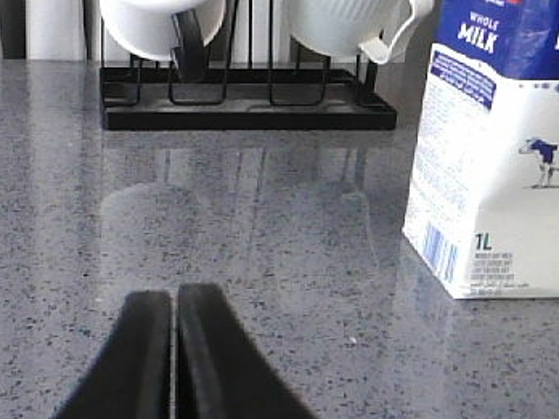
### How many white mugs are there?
Two white mugs.

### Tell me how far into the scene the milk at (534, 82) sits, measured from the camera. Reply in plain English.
Maybe 0.339 metres.

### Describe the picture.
A dark gripper reaches over a speckled grey counter with a blue and white milk carton on the right and white mugs on a black rack at the back.

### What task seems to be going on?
The gripper may be about to pick up something from the counter, though it isn't holding anything yet.

